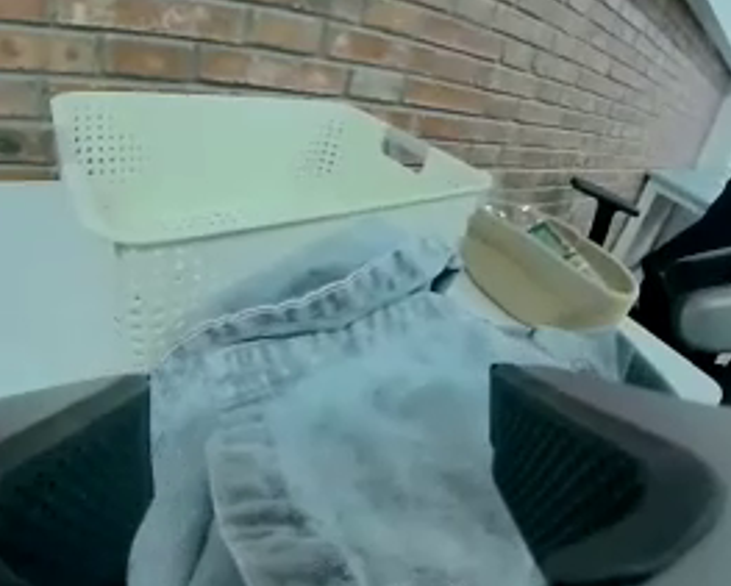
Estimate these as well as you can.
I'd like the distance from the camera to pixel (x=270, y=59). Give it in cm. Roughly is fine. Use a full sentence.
Pixel (x=270, y=59) is at a depth of 49cm.
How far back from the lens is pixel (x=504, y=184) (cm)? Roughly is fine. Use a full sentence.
The estimated depth of pixel (x=504, y=184) from the camera is 101cm.
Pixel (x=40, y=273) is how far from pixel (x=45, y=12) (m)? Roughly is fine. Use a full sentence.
From pixel (x=45, y=12) to pixel (x=40, y=273) it is 0.29m.
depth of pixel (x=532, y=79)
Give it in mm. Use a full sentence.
Pixel (x=532, y=79) has a depth from the camera of 827mm.
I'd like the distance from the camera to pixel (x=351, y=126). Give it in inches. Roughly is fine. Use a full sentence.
Pixel (x=351, y=126) is at a depth of 20in.
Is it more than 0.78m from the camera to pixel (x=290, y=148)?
No
